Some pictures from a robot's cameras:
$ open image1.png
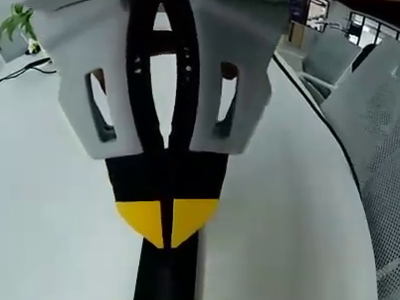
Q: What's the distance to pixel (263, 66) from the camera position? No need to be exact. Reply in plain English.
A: Along the camera's viewing axis, pixel (263, 66) is 7 centimeters out.
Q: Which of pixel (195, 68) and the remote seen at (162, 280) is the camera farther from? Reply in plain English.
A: Of the two, pixel (195, 68) and the remote seen at (162, 280), the farther is the remote seen at (162, 280).
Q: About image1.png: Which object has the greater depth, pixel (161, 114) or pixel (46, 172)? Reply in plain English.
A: Checking pixel (161, 114) against pixel (46, 172), the farther from the camera turns out to be pixel (161, 114).
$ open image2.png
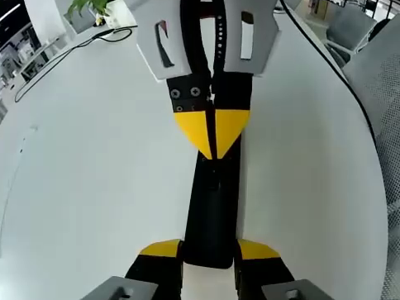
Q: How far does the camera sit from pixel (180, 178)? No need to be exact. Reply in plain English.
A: Seen from the camera, pixel (180, 178) lies at a depth of 16 centimeters.
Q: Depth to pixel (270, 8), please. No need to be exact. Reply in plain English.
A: Pixel (270, 8) lies at roughly 6 centimeters from the camera.
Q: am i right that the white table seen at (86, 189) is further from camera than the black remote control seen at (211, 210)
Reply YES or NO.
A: YES
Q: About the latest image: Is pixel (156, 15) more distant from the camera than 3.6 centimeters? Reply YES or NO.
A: YES
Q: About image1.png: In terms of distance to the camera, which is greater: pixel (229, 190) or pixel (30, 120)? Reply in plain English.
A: Measured from the camera, the farther of pixel (229, 190) and pixel (30, 120) is pixel (30, 120).
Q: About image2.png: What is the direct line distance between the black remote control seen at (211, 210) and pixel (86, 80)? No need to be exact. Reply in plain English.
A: Between the black remote control seen at (211, 210) and pixel (86, 80), the distance is 36 centimeters.
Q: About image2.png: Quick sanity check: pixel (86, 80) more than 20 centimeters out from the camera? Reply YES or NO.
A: YES
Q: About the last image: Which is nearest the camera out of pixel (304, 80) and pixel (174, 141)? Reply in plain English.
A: Between pixel (304, 80) and pixel (174, 141), the one closer to the camera is pixel (174, 141).
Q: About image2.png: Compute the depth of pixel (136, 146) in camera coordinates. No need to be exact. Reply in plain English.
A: From where the picture was taken, pixel (136, 146) is about 18 centimeters away.
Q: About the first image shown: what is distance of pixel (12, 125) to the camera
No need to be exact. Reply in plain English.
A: The image puts pixel (12, 125) at a depth of 25 centimeters.
